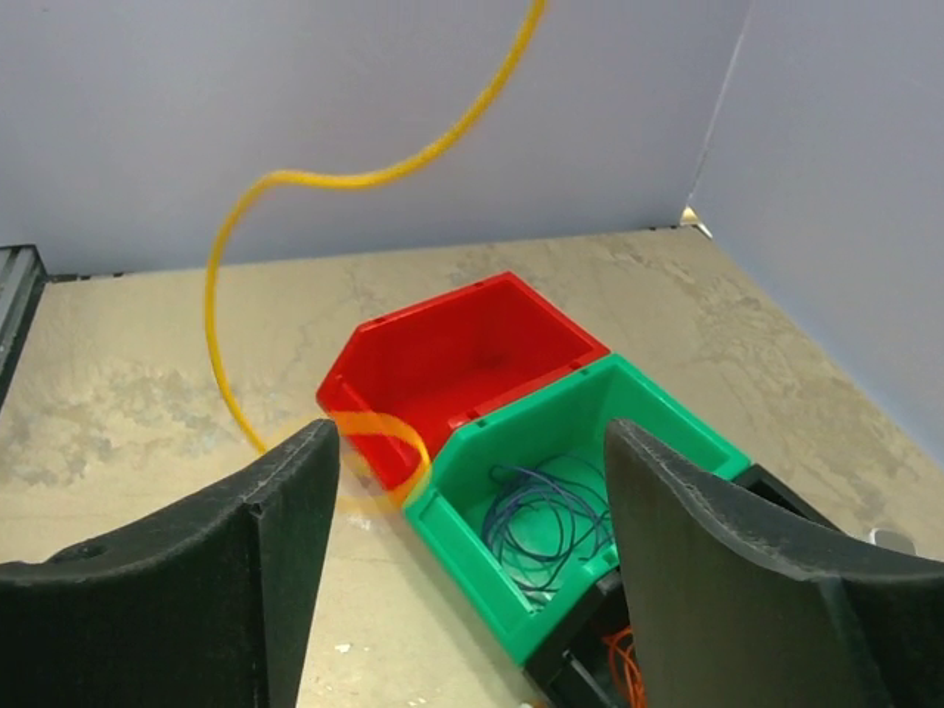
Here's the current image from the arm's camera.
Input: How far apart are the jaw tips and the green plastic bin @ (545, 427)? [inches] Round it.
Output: 12 inches
